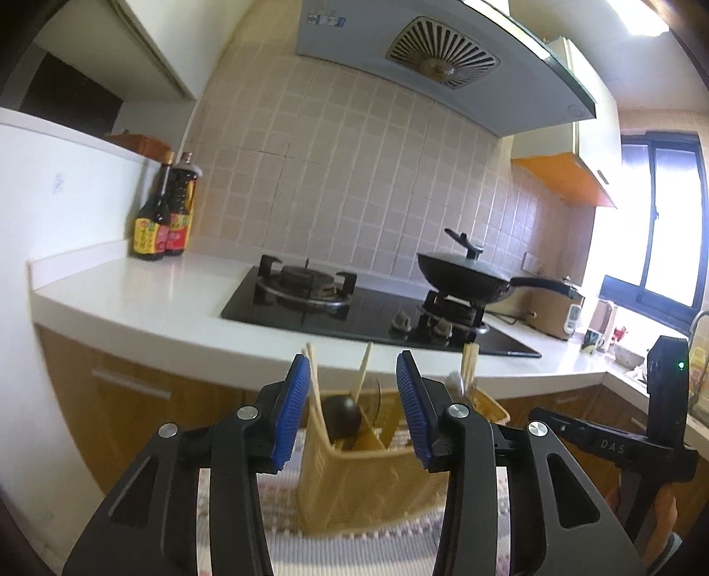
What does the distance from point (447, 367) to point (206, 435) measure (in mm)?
396

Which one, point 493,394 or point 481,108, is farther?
point 481,108

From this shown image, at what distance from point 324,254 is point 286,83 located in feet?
2.064

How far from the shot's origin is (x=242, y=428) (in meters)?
0.068

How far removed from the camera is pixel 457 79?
0.668m

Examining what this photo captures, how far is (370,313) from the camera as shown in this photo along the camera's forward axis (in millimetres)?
588

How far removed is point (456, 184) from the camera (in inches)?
36.93

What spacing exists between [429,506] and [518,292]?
1.173m

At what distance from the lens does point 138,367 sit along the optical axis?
0.266 meters

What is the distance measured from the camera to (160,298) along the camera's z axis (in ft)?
1.162

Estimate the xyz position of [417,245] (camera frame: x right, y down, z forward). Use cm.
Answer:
(22.8, -17.4, 96.4)

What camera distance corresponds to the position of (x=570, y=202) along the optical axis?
1079 millimetres

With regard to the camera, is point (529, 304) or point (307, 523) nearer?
point (307, 523)

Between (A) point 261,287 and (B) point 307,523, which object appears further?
(A) point 261,287

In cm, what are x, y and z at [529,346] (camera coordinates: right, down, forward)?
(50.8, 15.3, 66.4)

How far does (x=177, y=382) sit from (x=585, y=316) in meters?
1.514

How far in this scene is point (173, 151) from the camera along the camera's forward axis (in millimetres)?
642

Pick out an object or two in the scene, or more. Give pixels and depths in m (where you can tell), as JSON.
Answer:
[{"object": "beige slotted utensil holder", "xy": [354, 483], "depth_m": 0.163}, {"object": "white counter", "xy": [146, 301], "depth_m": 0.324}, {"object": "black gas hob", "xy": [364, 310]}, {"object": "lidded wok", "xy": [465, 275], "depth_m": 0.615}]
